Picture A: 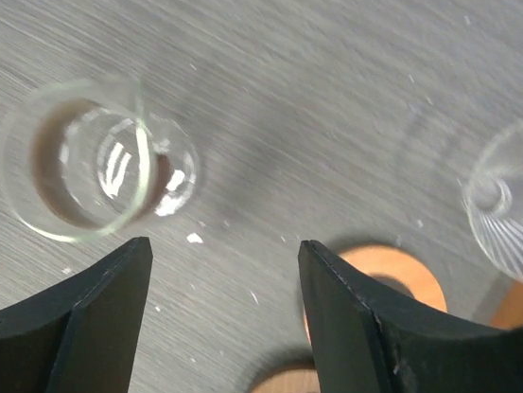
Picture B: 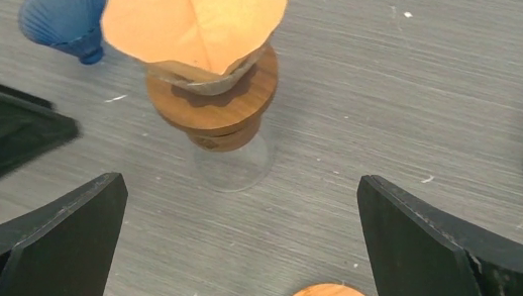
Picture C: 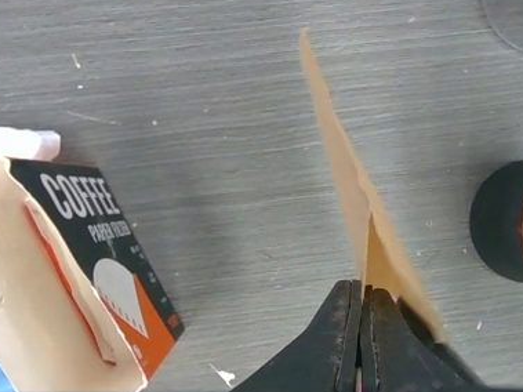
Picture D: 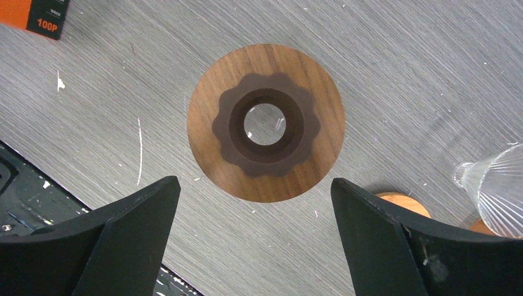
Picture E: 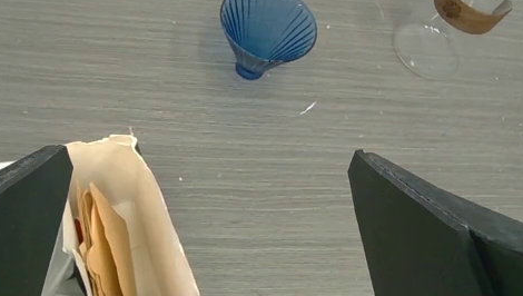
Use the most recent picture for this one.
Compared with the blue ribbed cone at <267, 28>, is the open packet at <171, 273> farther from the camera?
no
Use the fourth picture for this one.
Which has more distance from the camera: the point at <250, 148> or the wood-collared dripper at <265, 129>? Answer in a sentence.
Of the wood-collared dripper at <265, 129> and the point at <250, 148>, the one sitting further away is the wood-collared dripper at <265, 129>.
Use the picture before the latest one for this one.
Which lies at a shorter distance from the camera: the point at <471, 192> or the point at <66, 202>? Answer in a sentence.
In the comparison between the point at <471, 192> and the point at <66, 202>, the closer to the camera is the point at <471, 192>.
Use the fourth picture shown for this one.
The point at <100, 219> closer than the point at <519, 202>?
yes
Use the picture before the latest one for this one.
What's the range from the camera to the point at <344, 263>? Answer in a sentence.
The scene depth at the point at <344, 263> is 338 mm.
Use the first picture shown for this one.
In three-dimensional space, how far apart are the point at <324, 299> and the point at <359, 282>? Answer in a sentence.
The distance separating the point at <324, 299> and the point at <359, 282> is roughly 17 mm.
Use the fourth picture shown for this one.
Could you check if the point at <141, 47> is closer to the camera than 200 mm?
no
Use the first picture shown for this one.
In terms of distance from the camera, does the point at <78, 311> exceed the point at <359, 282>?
no
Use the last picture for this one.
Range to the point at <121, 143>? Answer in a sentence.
Seen from the camera, the point at <121, 143> lies at a depth of 301 mm.
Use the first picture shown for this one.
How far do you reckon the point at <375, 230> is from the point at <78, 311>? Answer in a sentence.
From the point at <375, 230> to the point at <78, 311> it is 267 mm.
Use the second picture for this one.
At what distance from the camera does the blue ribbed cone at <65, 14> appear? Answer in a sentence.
The camera's distance to the blue ribbed cone at <65, 14> comes out to 470 mm.
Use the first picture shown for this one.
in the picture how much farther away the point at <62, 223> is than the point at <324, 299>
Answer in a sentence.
From the viewpoint, the point at <62, 223> is farther than the point at <324, 299> by approximately 67 mm.
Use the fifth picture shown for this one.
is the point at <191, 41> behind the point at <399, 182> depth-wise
yes
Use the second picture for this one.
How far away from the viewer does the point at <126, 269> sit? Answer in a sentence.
The range from the camera to the point at <126, 269> is 405 mm.
